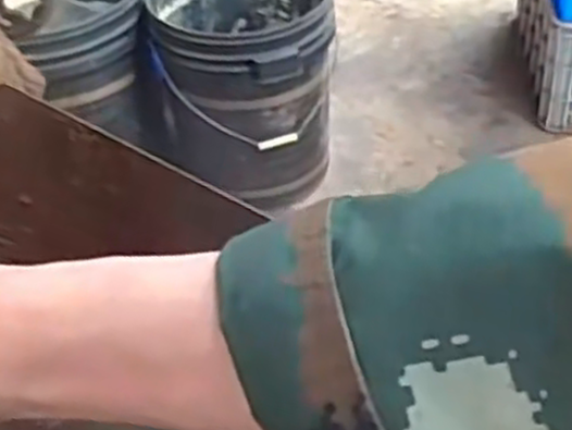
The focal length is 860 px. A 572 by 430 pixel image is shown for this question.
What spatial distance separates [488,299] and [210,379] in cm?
7.9

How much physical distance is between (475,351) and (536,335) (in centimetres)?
1.5

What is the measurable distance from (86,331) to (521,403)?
11.5cm

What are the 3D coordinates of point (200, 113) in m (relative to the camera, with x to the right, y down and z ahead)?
(-0.171, -0.203, 1.732)

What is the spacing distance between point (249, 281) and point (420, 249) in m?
0.05

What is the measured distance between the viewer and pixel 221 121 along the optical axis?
171.8cm

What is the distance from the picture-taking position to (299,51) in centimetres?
162.0

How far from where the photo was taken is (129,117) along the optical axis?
1.82m

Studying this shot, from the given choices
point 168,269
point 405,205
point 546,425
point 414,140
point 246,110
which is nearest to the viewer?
point 546,425

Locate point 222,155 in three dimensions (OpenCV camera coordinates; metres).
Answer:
(-0.133, -0.126, 1.809)

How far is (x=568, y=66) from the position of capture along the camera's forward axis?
1.88 meters

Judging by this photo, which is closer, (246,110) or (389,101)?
(246,110)

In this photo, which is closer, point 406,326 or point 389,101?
point 406,326

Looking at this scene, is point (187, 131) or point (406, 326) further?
point (187, 131)

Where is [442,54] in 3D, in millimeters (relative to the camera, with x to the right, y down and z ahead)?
(431, -442, 2350)

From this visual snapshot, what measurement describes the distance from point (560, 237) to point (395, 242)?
0.04 m

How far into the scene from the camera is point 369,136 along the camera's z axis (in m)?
2.08

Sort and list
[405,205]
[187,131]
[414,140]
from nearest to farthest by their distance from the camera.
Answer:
[405,205], [187,131], [414,140]

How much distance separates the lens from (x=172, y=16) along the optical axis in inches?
73.43

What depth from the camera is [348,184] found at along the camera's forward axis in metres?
2.00

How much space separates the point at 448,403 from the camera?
206mm

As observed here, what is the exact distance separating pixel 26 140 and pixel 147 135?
1419 millimetres

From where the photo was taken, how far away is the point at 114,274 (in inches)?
9.47
